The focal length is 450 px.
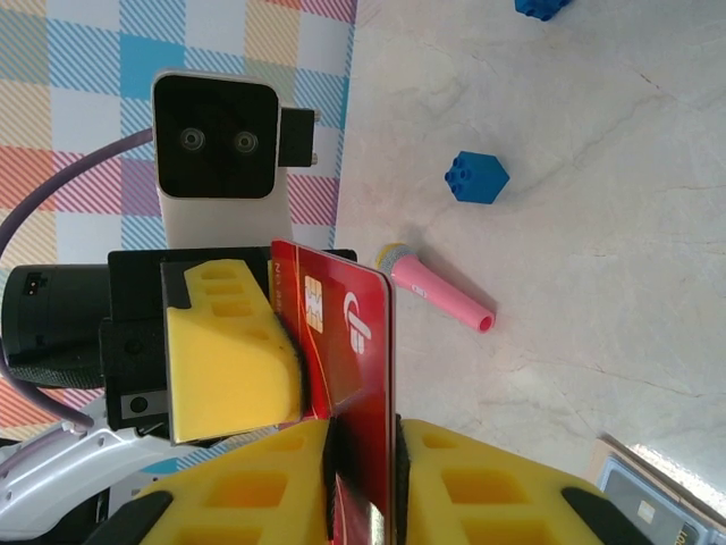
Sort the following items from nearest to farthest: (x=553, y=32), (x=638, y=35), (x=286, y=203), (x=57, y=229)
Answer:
(x=286, y=203)
(x=638, y=35)
(x=553, y=32)
(x=57, y=229)

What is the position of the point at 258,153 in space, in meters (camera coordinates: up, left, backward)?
(0.044, 0.037, -0.163)

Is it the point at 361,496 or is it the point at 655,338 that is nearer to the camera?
the point at 361,496

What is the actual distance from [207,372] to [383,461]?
0.051 meters

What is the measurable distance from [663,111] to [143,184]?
0.671 meters

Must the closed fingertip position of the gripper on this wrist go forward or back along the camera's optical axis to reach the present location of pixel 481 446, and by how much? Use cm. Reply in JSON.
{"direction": "back", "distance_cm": 1.8}

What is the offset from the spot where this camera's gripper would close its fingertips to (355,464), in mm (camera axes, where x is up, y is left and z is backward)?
(-1, 2, 8)

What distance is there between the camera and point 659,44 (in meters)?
0.272

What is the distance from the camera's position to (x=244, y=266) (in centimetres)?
14.3

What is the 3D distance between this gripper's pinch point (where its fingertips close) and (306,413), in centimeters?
2.0

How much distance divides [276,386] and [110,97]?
2.311 ft

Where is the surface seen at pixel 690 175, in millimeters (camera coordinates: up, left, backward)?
(57, -193, -256)

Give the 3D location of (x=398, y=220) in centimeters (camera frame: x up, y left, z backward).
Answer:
(6.8, -5.3, -57.2)

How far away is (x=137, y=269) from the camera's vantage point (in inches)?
6.00

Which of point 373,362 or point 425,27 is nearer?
point 373,362

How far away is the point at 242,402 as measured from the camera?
10.3 centimetres

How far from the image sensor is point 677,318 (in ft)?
0.859

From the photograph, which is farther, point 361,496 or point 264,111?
point 264,111

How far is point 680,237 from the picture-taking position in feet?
0.855

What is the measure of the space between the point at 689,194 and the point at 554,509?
27.0cm

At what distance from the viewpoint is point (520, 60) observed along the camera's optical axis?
37.8cm

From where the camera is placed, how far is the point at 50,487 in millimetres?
313

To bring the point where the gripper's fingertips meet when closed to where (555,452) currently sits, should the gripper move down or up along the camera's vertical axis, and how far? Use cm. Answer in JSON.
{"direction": "down", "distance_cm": 10.3}

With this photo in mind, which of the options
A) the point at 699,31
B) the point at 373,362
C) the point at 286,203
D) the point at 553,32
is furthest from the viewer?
the point at 553,32

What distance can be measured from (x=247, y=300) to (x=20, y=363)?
0.510 ft

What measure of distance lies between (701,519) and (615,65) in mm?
282

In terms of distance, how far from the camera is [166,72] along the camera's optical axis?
14.3 centimetres
